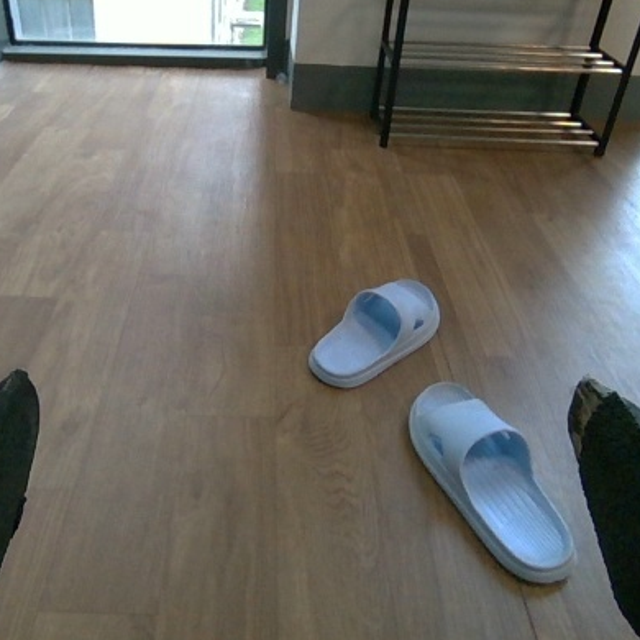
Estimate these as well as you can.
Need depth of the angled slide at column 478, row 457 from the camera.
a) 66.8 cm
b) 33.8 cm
a
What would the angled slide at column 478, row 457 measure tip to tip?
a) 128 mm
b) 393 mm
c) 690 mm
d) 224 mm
d
